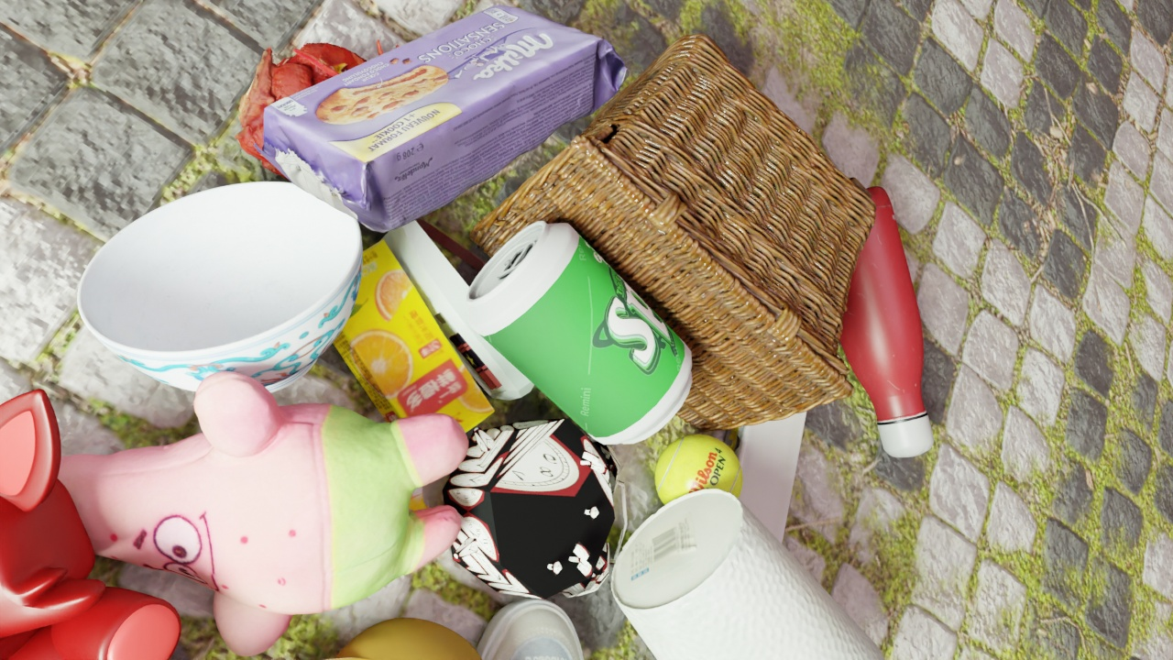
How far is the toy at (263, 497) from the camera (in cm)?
45.1
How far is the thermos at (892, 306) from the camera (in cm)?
75.1
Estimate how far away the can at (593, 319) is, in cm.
53.8
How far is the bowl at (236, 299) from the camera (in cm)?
46.8
